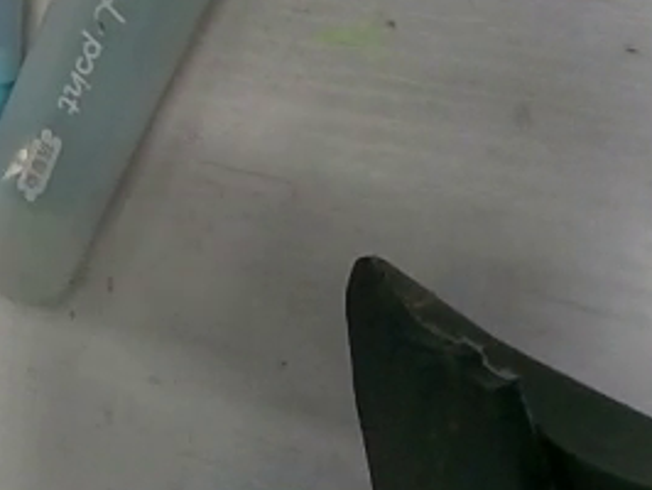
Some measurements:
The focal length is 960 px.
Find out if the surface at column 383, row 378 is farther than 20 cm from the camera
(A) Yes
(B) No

(B)

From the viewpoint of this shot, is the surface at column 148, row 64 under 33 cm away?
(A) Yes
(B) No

(A)

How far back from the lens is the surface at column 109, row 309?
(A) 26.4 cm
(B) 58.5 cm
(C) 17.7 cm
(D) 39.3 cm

(C)

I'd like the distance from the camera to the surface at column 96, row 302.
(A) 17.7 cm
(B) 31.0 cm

(A)

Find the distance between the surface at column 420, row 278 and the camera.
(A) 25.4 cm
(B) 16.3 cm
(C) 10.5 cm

(B)

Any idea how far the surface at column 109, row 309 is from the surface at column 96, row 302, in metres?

0.003 m.

